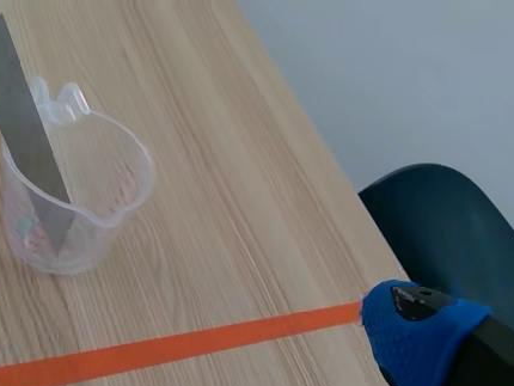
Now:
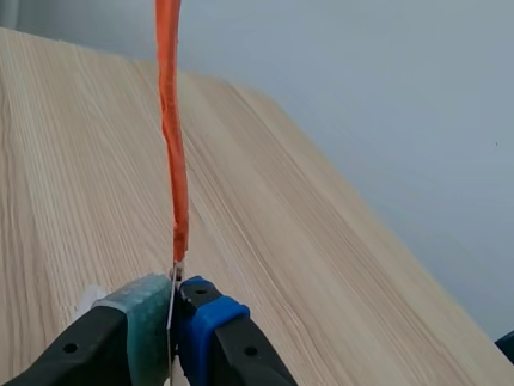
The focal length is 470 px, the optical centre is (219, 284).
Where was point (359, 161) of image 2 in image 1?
[297, 38]
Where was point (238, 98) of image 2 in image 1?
out of view
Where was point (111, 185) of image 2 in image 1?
[57, 25]
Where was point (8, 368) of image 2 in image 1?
out of view
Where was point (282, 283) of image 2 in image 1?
[188, 117]
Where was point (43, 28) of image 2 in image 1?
out of view
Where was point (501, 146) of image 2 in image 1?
[419, 34]
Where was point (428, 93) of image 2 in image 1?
out of view
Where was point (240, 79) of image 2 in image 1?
out of view
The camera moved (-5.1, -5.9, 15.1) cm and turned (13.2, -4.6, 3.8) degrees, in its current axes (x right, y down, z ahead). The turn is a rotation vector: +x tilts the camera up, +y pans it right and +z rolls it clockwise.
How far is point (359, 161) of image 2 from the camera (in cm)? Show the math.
Same point in image 1: (297, 38)
Lens distortion: small
With the camera's turn undone = (297, 38) rotated by (-13.2, 4.6, -3.8) degrees = (316, 155)
Shift in x = 316 - 359 = -43 px
Pixels from centre = 316 - 219 = 97 px
Depth = (focal length * move right - pixels from centre * move ahead) / shift = (470 * (-5.1) - 97 * 15.1) / (-43) = (-2397 - 1464.7) / (-43) = -3861.7 / (-43) = 89.8 cm
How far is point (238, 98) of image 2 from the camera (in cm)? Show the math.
Same point in image 1: out of view, so can't triangulate
Depth ≈ 65.8 cm
